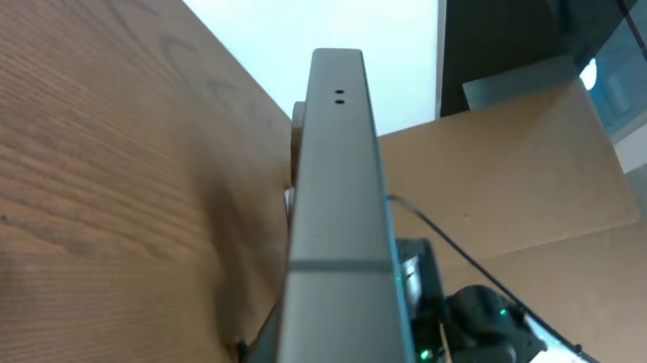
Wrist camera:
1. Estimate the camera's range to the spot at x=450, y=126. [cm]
114.1 centimetres.
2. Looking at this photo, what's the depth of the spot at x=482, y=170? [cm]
108.3 centimetres.
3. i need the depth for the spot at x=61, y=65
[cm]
30.8 centimetres.
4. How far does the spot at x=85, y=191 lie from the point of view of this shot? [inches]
11.9 inches.
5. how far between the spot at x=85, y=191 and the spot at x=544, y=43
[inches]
40.0 inches.
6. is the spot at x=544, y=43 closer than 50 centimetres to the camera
No.
